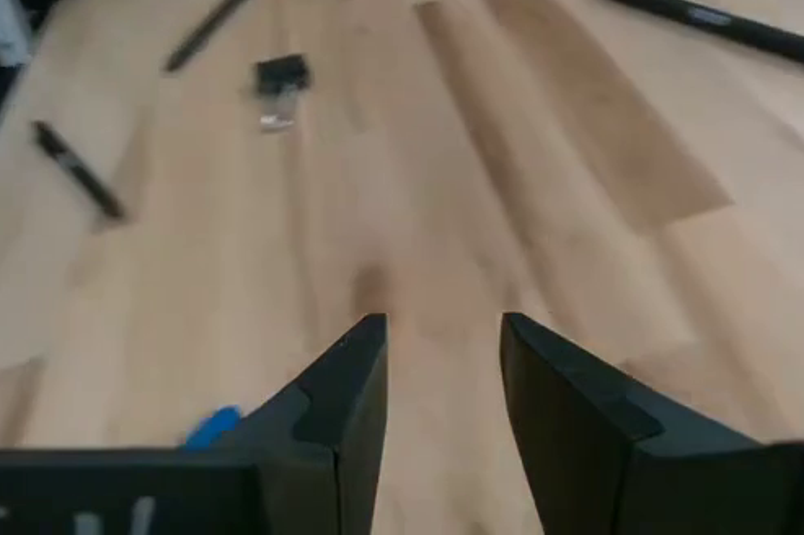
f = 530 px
The gap from the gripper tips to the dark clip at (278, 80) is around twenty-six centimetres.
